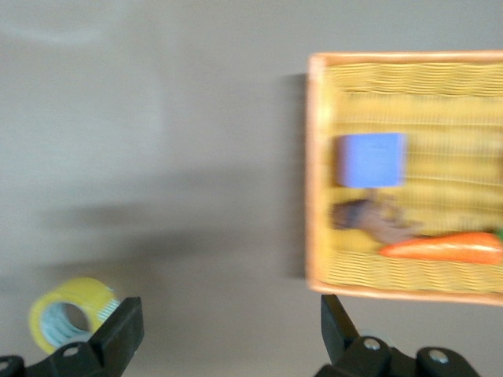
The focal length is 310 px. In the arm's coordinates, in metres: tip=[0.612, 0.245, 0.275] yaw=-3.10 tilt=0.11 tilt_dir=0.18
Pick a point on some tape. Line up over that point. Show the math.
Tape: pixel (53, 330)
Where the gripper would land: (265, 207)
Error right in the image: about -0.300 m
Error up in the image: about -0.172 m
Image right, in the arm's axes = (cos(yaw), sin(yaw)) = (cos(-3.10), sin(-3.10)) = (-0.999, -0.042)
Image up, in the arm's axes = (-sin(yaw), cos(yaw)) = (0.042, -0.999)
Move = error right * image right + error up * image up = -0.300 * (-0.999, -0.042) + (-0.172) * (0.042, -0.999) = (0.292, 0.184) m
New position = tip + move = (0.612, 0.245) + (0.292, 0.184) = (0.904, 0.429) m
Distance to move = sqrt(0.292^2 + 0.184^2) = 0.345 m
Already lined up (within 0.02 m)? 0.345 >= 0.02, so no
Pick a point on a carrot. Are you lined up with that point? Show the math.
Carrot: pixel (475, 247)
Where the gripper would land: (265, 207)
Error right in the image: about 0.270 m
Error up in the image: about -0.044 m
Image right, in the arm's axes = (cos(yaw), sin(yaw)) = (cos(-3.10), sin(-3.10)) = (-0.999, -0.042)
Image up, in the arm's axes = (-sin(yaw), cos(yaw)) = (0.042, -0.999)
Move = error right * image right + error up * image up = 0.270 * (-0.999, -0.042) + (-0.044) * (0.042, -0.999) = (-0.272, 0.033) m
New position = tip + move = (0.612, 0.245) + (-0.272, 0.033) = (0.340, 0.278) m
Distance to move = sqrt((-0.272)^2 + 0.033^2) = 0.274 m
Lined up (within 0.02 m)? 0.274 >= 0.02, so no
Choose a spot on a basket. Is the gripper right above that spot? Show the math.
Basket: pixel (441, 98)
Where the gripper would land: (265, 207)
Error right in the image: about 0.227 m
Error up in the image: about 0.144 m
Image right, in the arm's axes = (cos(yaw), sin(yaw)) = (cos(-3.10), sin(-3.10)) = (-0.999, -0.042)
Image up, in the arm's axes = (-sin(yaw), cos(yaw)) = (0.042, -0.999)
Move = error right * image right + error up * image up = 0.227 * (-0.999, -0.042) + 0.144 * (0.042, -0.999) = (-0.221, -0.153) m
New position = tip + move = (0.612, 0.245) + (-0.221, -0.153) = (0.391, 0.092) m
Distance to move = sqrt((-0.221)^2 + (-0.153)^2) = 0.269 m
Lined up (within 0.02 m)? 0.269 >= 0.02, so no
